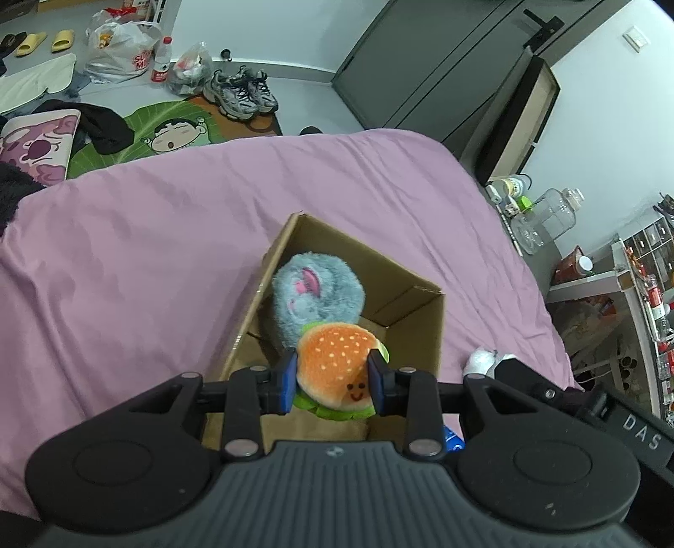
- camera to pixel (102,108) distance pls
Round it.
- Approximately 26 inches.
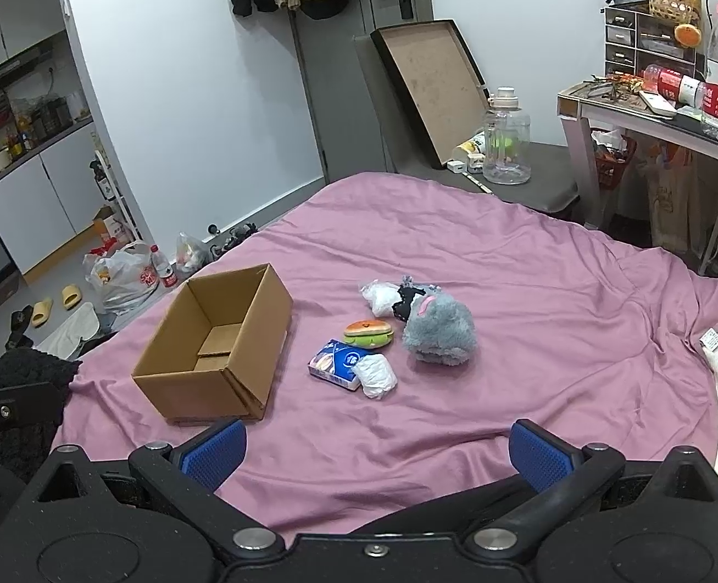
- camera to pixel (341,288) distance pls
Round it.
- Approximately 24 inches.
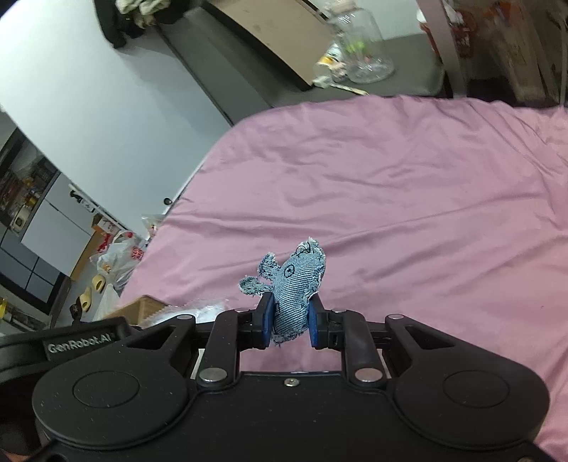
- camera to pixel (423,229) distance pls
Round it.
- Approximately 9 inches.
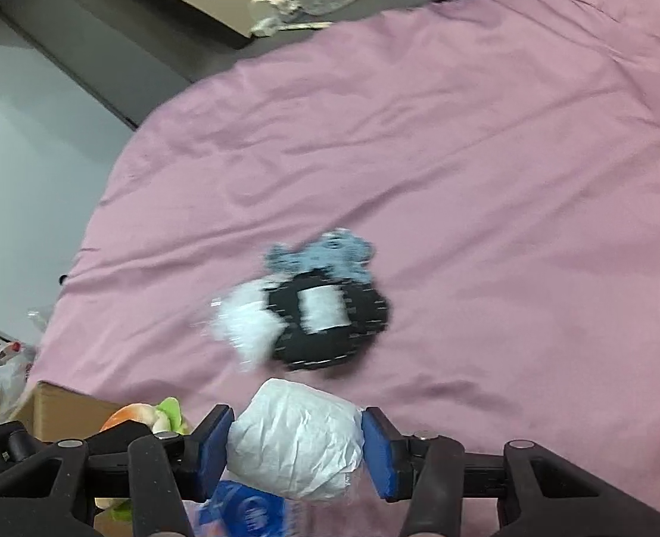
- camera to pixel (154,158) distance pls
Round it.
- Approximately 21 inches.
